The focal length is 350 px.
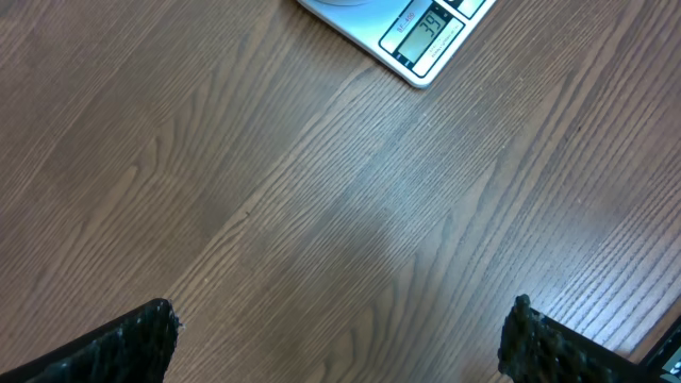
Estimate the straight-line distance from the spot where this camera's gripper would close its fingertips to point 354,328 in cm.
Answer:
25.3

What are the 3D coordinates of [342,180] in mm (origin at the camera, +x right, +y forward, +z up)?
(-1, 343, 12)

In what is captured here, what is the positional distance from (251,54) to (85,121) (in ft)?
0.664

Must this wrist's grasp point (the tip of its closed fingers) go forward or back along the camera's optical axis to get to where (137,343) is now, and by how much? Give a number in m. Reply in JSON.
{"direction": "back", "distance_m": 0.017}

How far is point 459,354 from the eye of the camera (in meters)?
0.317

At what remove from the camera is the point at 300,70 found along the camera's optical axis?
0.358 meters

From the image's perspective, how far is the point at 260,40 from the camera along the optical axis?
366mm

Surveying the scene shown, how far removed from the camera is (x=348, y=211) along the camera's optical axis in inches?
13.37

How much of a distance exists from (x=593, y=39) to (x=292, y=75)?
0.969 ft

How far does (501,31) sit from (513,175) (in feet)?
0.469

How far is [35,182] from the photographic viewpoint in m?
0.382

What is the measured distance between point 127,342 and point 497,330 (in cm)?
32.0

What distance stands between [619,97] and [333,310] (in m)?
0.337

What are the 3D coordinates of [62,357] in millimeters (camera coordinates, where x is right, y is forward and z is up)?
(-50, 61, -29)

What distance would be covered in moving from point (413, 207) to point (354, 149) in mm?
81

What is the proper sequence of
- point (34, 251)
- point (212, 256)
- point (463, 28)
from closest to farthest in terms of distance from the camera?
1. point (463, 28)
2. point (212, 256)
3. point (34, 251)

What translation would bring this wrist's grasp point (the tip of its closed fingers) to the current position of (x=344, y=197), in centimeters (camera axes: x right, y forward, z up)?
(0.2, 24.6, 2.9)

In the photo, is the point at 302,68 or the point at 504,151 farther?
the point at 302,68

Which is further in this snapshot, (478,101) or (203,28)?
(203,28)

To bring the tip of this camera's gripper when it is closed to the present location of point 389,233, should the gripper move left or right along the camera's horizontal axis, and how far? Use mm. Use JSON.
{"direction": "right", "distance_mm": 46}

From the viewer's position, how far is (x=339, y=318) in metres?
0.332

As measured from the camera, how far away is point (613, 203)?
31.3 centimetres

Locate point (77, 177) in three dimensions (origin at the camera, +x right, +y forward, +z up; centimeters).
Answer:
(-29.3, 37.7, 1.7)

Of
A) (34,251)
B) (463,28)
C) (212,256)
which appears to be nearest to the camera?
(463,28)

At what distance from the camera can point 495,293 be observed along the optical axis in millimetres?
318

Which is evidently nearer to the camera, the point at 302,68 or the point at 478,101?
the point at 478,101

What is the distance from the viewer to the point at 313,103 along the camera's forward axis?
1.158ft
